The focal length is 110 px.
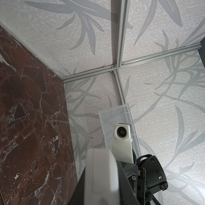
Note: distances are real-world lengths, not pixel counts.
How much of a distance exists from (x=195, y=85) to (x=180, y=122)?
248 mm

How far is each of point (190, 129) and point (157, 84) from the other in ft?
1.080

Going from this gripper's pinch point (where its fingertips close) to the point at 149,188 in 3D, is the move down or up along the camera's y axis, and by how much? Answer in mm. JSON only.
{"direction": "down", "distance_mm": 140}

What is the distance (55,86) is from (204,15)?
805 mm

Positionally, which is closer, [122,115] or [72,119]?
[122,115]

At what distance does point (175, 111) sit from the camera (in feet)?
2.372

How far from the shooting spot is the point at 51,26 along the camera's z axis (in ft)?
1.407

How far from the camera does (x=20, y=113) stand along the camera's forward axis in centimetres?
34.5

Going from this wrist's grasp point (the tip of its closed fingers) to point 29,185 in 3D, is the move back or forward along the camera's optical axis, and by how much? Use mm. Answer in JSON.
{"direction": "forward", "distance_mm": 227}

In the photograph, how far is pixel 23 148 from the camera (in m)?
0.327

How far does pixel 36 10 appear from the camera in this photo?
366mm

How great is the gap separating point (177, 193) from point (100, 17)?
924 millimetres

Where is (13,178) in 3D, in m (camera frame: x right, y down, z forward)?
(-0.213, 0.171, 0.281)

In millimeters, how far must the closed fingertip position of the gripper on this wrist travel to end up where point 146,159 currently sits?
250

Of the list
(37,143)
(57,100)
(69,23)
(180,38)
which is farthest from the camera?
(180,38)

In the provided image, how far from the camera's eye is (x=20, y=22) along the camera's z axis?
38.5cm

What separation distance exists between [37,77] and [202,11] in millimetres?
778

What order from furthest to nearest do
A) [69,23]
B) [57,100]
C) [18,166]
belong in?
[57,100] > [69,23] > [18,166]

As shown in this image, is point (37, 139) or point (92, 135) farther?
point (92, 135)

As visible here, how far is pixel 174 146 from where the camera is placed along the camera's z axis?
0.690m

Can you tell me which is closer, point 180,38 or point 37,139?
point 37,139

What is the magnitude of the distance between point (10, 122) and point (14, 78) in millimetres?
130

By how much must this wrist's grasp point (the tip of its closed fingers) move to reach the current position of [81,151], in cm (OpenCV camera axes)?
(-12.9, 24.3, 63.7)

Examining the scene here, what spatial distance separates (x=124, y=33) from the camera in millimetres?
484

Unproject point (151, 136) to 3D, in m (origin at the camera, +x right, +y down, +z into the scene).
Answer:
(0.305, 0.197, 0.712)

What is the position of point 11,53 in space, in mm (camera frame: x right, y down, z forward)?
(-280, -141, 358)

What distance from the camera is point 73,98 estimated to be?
31.24 inches
